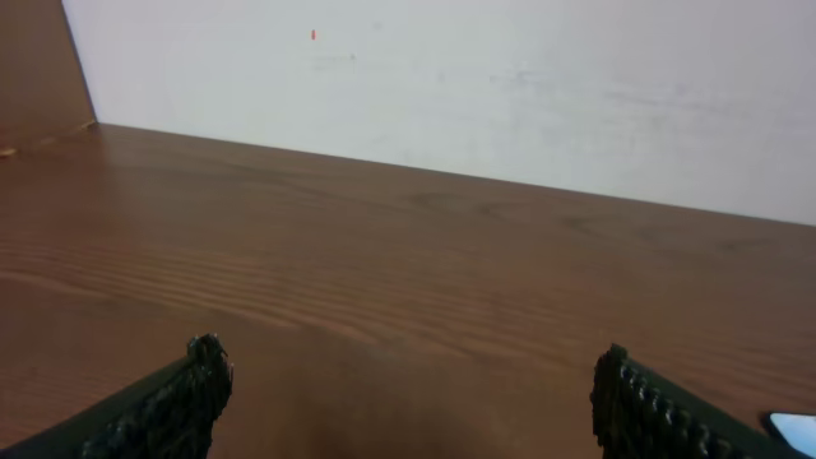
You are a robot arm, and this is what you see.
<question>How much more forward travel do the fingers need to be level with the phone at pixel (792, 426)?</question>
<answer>~13.1 centimeters</answer>
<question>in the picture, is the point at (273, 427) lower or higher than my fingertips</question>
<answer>lower</answer>
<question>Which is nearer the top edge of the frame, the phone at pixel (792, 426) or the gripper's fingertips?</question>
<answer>the gripper's fingertips</answer>
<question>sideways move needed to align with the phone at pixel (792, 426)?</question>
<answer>27.0 centimeters to the right</answer>
